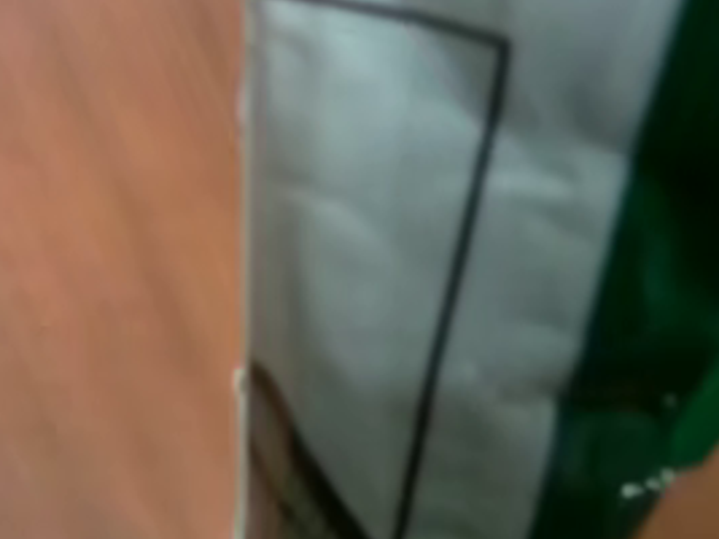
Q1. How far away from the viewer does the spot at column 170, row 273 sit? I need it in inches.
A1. 14.1

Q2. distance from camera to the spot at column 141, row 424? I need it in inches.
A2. 13.9

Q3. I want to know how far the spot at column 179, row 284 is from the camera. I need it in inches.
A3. 14.2

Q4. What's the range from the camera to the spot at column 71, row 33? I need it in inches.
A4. 13.3

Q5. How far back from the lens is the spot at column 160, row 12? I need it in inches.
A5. 13.9

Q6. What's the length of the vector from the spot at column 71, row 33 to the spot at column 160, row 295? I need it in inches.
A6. 4.2

